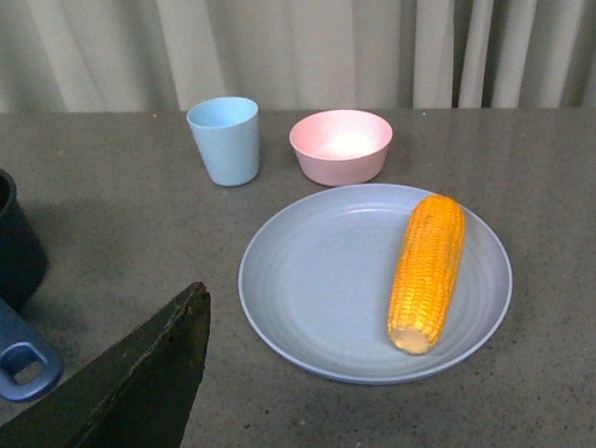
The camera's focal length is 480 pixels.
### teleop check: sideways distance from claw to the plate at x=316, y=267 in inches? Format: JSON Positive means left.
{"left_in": 2.1}

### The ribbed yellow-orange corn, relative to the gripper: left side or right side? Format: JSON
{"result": "right"}

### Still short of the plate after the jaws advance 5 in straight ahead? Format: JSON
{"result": true}

